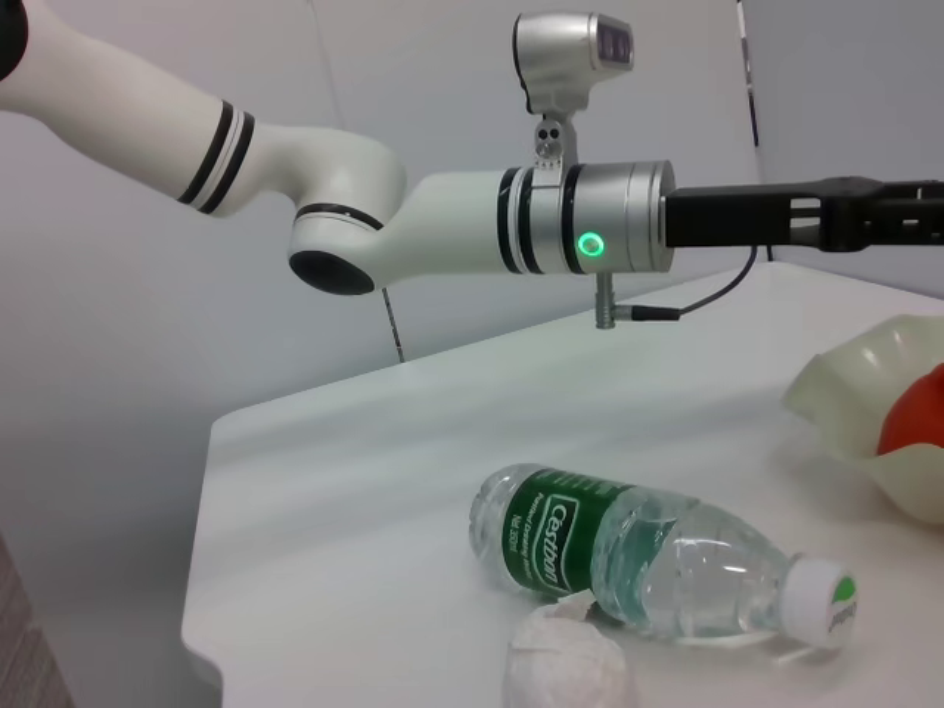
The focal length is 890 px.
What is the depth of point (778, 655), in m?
0.37
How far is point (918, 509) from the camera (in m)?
0.42
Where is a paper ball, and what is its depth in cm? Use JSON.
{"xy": [564, 665], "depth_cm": 32.4}
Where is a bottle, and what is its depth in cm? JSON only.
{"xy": [649, 553], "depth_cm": 37.1}
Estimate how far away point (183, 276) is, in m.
0.81
